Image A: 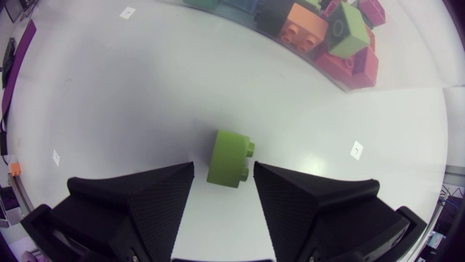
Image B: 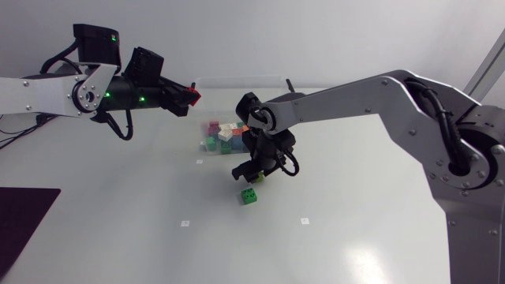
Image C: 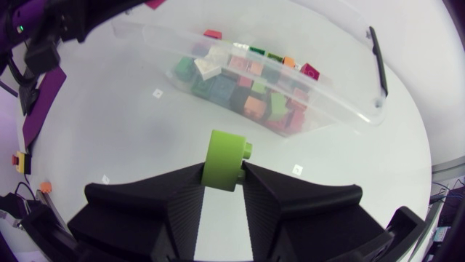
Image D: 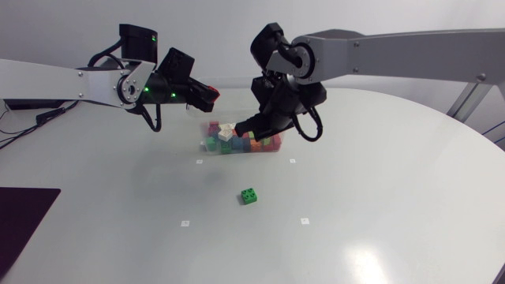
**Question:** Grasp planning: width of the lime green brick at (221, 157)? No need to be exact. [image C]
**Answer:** About 0.02 metres.

